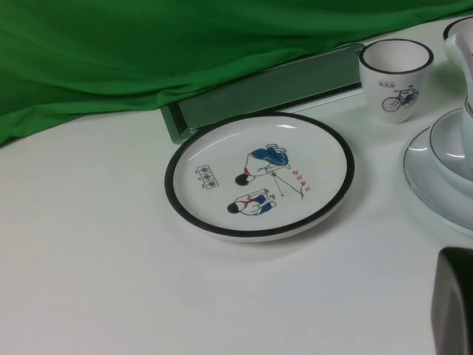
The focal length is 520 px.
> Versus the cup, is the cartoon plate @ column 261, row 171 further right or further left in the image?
left
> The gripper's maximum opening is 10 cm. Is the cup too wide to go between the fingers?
no
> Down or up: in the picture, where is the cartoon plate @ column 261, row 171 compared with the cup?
down
